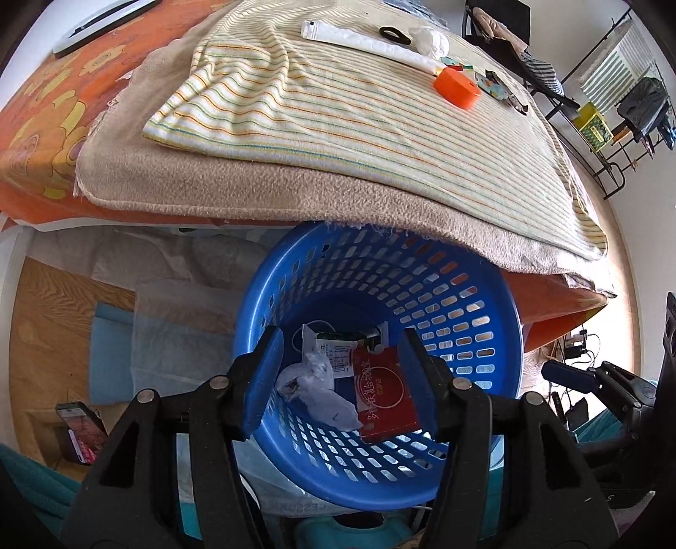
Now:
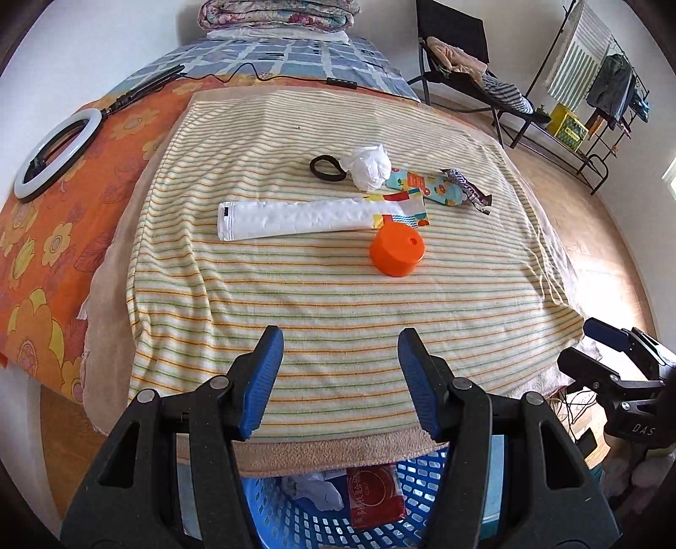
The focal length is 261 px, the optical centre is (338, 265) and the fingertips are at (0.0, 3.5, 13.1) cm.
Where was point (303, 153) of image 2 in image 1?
[372, 24]
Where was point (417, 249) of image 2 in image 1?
[474, 93]
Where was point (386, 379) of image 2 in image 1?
[458, 165]
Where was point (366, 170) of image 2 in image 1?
[431, 38]
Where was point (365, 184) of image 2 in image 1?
[427, 50]
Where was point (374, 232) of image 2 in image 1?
[435, 76]
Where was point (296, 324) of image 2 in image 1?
[372, 96]
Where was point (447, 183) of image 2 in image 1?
[491, 81]
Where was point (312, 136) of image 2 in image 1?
[378, 20]
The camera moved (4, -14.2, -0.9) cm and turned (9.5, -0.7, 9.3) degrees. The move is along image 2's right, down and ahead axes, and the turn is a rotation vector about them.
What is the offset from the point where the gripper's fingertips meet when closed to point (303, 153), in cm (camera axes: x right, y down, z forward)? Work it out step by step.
In image 1: (372, 24)
Lens distortion: too large to triangulate
Estimated depth ≈ 27.9 cm
Right of the camera ≈ -4.0 cm
Down from the camera ≈ -12.9 cm
Offset = (right, down, depth) − fingertips = (-4.0, -12.9, 27.9) − (0.0, 3.5, 13.1) = (-4.0, -16.4, 14.8) cm
Between the fingers? no
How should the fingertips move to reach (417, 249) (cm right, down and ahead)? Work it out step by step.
In image 1: (474, 93)
Lens distortion: too large to triangulate
Estimated depth ≈ 21.8 cm
Right of the camera ≈ 6.8 cm
Down from the camera ≈ -1.4 cm
Offset = (right, down, depth) − fingertips = (6.8, -1.4, 21.8) − (0.0, 3.5, 13.1) = (6.8, -4.9, 8.7) cm
Between the fingers? no
